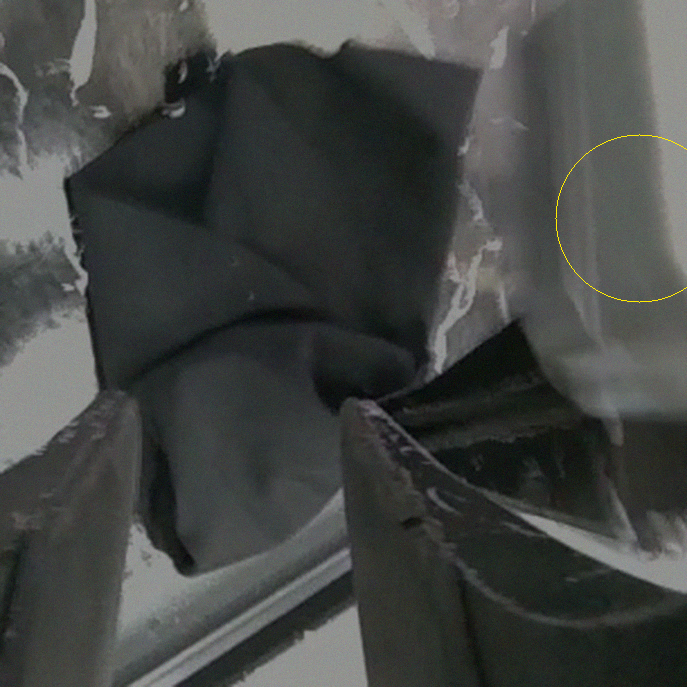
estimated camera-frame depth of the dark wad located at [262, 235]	20.3 cm.
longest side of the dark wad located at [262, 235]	12.6 cm.
